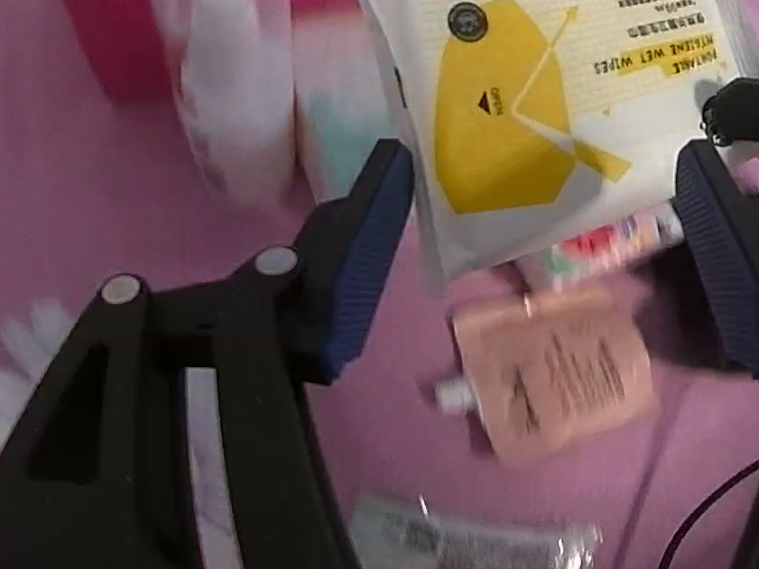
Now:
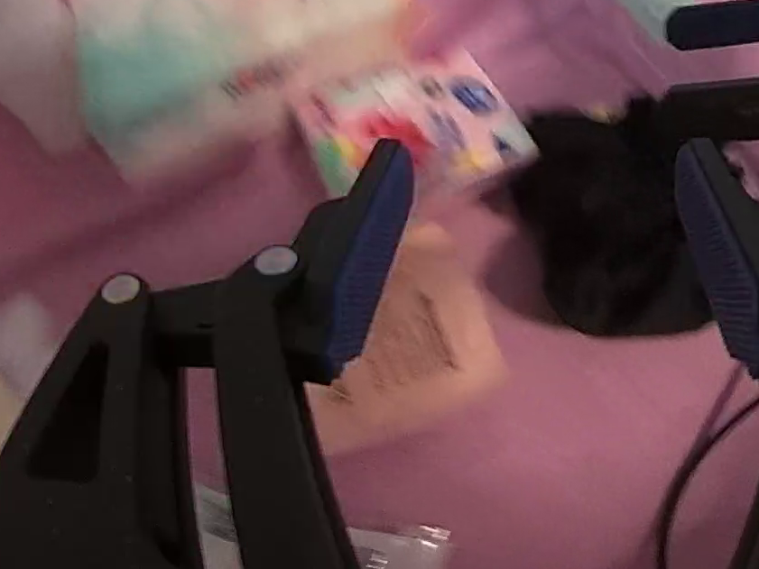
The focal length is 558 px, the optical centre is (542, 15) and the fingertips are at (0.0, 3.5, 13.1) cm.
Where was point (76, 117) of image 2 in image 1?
[288, 186]
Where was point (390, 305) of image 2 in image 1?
[580, 349]
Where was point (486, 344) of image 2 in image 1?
[644, 381]
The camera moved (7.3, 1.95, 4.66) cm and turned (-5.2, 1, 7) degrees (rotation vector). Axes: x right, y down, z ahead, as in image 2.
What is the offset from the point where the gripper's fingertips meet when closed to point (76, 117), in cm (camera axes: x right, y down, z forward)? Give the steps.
Match in image 1: (288, 186)
Lens distortion: too large to triangulate
Depth by eye ≈ 14.9 cm
Right of the camera ≈ -17.2 cm
Down from the camera ≈ 3.8 cm
From the fingertips = (right, down, depth) − fingertips = (-17.2, 3.8, 14.9) − (0.0, 3.5, 13.1) = (-17.2, 0.3, 1.8) cm
Between the fingers? no
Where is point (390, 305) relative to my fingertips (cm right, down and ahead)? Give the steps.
Match in image 1: (580, 349)
Lens distortion: too large to triangulate
Depth by eye ≈ 15.5 cm
Right of the camera ≈ -4.8 cm
Down from the camera ≈ 9.2 cm
From the fingertips = (right, down, depth) − fingertips = (-4.8, 9.2, 15.5) − (0.0, 3.5, 13.1) = (-4.8, 5.7, 2.4) cm
Between the fingers? no
